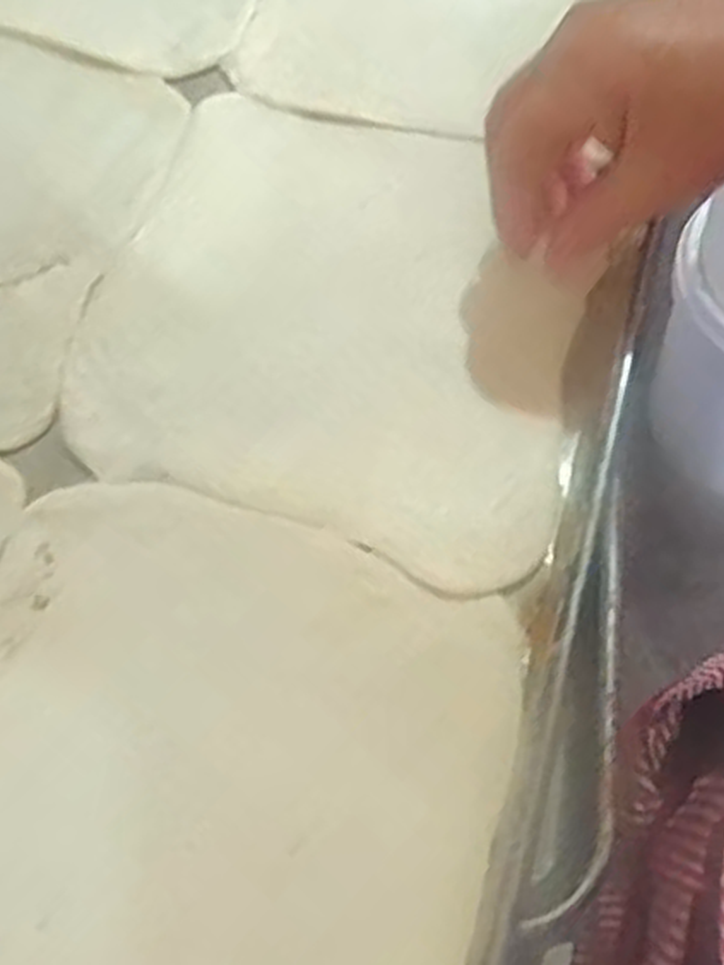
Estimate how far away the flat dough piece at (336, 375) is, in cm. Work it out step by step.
Endpoints: (113, 264), (581, 419)
Real span ≈ 19.3 cm
Apparent span = √((581 - 113)² + (419 - 264)²) = 493 px
Focal length ≈ 1000 px
Depth = focal length · real span / apparent span = 1000 · 19.3 / 493 = 39.1 cm
